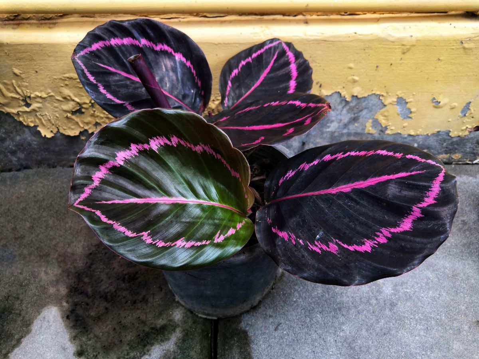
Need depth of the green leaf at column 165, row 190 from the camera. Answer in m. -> 0.333
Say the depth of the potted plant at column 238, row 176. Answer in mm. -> 348
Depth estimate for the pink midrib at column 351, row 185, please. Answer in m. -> 0.346
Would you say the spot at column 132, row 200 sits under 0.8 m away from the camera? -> Yes
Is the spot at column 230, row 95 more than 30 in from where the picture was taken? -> No
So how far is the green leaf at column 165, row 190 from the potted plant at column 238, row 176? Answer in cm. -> 5.4
